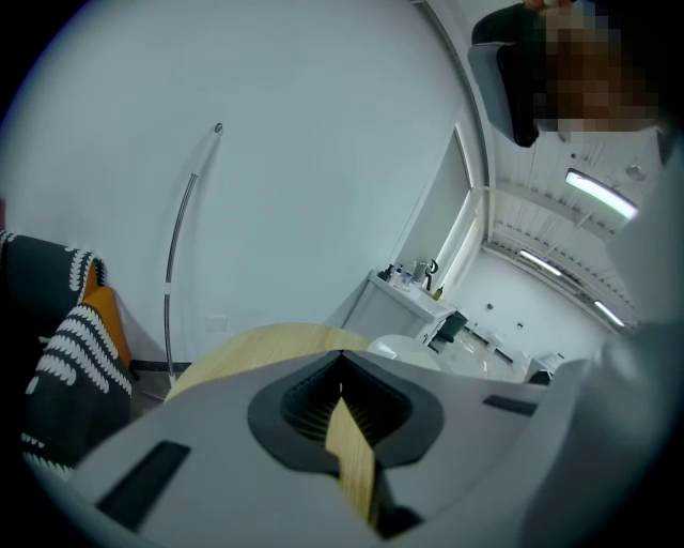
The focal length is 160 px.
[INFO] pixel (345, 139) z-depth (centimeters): 55
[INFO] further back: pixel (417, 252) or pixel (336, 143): pixel (417, 252)
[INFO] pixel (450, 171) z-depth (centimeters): 121
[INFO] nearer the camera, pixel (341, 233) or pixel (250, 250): pixel (250, 250)
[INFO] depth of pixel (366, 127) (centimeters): 56
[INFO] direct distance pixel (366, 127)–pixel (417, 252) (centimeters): 121
